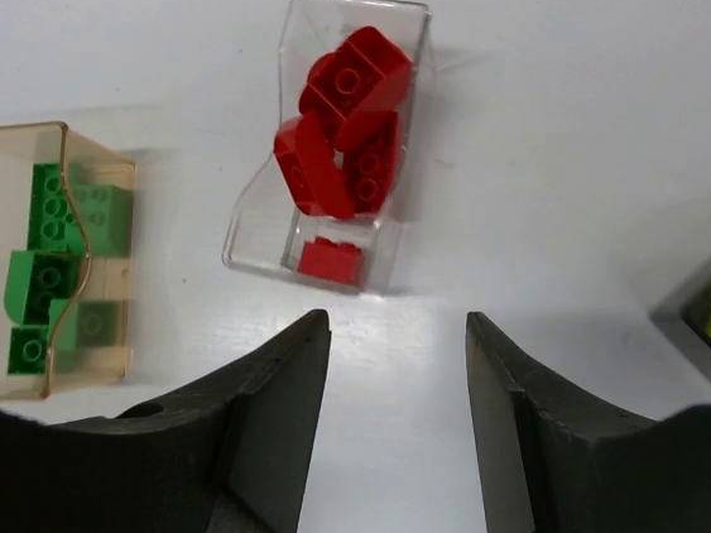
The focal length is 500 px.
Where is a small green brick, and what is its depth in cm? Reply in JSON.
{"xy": [29, 340], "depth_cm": 31.6}
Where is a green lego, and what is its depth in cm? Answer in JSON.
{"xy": [41, 277], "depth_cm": 31.5}
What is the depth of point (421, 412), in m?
0.299
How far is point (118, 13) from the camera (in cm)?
36.5
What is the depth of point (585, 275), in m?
0.295
